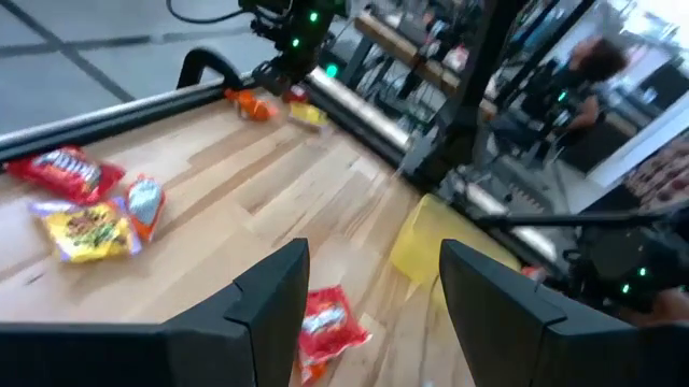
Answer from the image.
Which lateral direction decreases the gripper's distance from the wrapper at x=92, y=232?
a) right
b) left
=> b) left
Assuming the fingertips can cover 30 inches in a straight line, is the top red packet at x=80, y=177 too far for them to reach?
a) Yes
b) No
=> b) No
Will the fingertips go beyond the wrapper if the gripper is pushed forward 3 inches?
a) Yes
b) No
=> b) No
